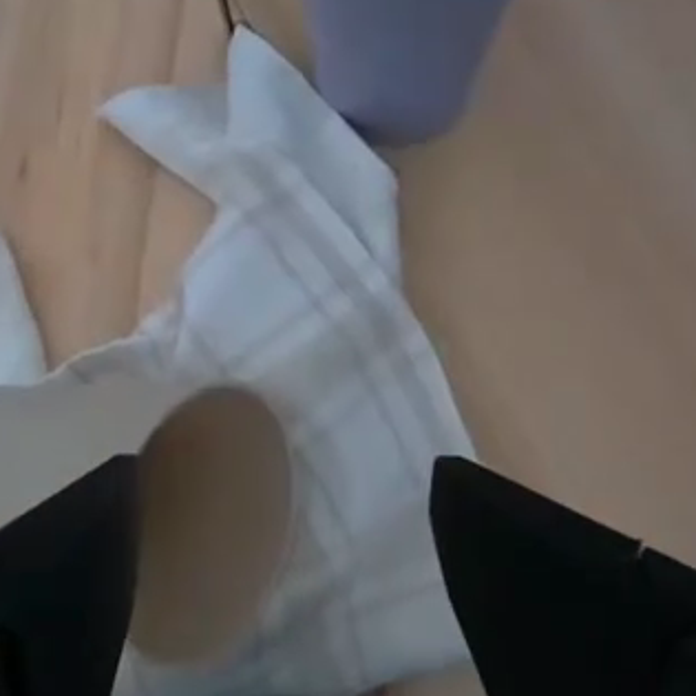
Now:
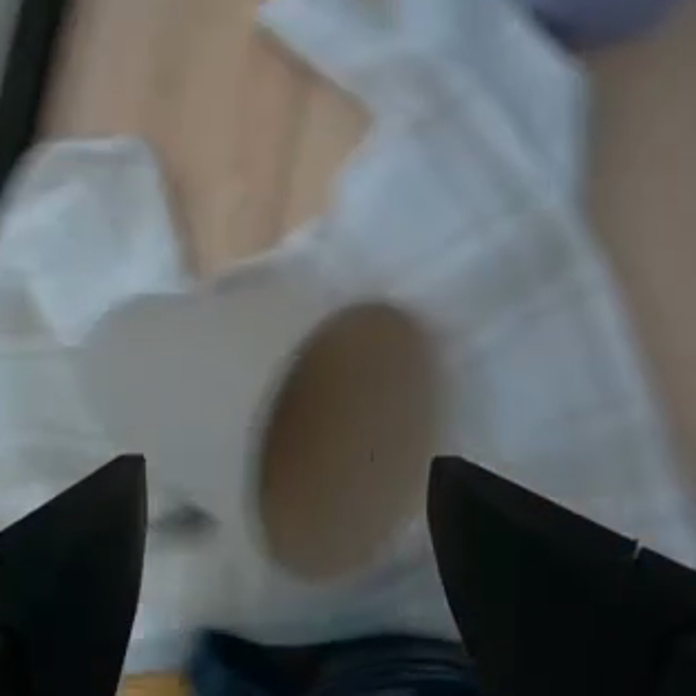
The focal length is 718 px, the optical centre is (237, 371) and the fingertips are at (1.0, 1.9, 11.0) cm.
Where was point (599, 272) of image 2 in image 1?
[426, 344]
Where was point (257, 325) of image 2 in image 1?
[117, 410]
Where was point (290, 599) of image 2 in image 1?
[158, 685]
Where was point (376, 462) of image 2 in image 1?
[235, 541]
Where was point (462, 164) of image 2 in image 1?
[298, 250]
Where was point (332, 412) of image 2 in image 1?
[189, 496]
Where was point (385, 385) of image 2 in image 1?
[239, 465]
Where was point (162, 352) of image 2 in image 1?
[16, 447]
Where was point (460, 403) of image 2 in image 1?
[309, 479]
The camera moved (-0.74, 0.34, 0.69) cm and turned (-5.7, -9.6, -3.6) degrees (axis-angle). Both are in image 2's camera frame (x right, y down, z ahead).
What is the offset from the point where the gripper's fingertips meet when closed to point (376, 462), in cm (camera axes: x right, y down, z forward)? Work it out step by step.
In image 1: (235, 541)
Lens distortion: small
Without the rotation = (235, 541) rotated by (5.7, 9.6, 3.6) degrees = (347, 472)
Parallax in x = 347 - 376 = -29 px
Pixels from centre = 347 - 237 = 110 px
Depth = (focal length · move right - pixels from centre · move ahead) / parallax = (718 · (-0.74) - 110 · 0.69) / (-29) = (-531.32 - 75.9) / (-29) = -607.22 / (-29) = 20.9 cm
Right of the camera = (x - centre x) · depth / focal length = (376 - 237) · 20.9 / 718 = 4.0 cm
Down from the camera = (y - centre y) · depth / focal length = (462 - 371) · 20.9 / 718 = 2.6 cm
From the fingertips = (right, down, depth) - fingertips = (4.0, 2.6, 20.9) - (1.0, 1.9, 11.0) = (3.0, 0.7, 9.9) cm
Would closing now pinch that exact spot? no
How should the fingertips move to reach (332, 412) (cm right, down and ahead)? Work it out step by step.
In image 1: (189, 496)
Lens distortion: small
Without the rotation = (189, 496) rotated by (5.7, 9.6, 3.6) degrees = (304, 424)
Parallax in x = 304 - 332 = -28 px
Pixels from centre = 304 - 237 = 67 px
Depth = (focal length · move right - pixels from centre · move ahead) / parallax = (718 · (-0.74) - 67 · 0.69) / (-28) = (-531.32 - 46.23) / (-28) = -577.55 / (-28) = 20.6 cm
Right of the camera = (x - centre x) · depth / focal length = (332 - 237) · 20.6 / 718 = 2.7 cm
Down from the camera = (y - centre y) · depth / focal length = (412 - 371) · 20.6 / 718 = 1.2 cm
From the fingertips = (right, down, depth) - fingertips = (2.7, 1.2, 20.6) - (1.0, 1.9, 11.0) = (1.7, -0.7, 9.6) cm
Would closing now pinch that exact spot? no
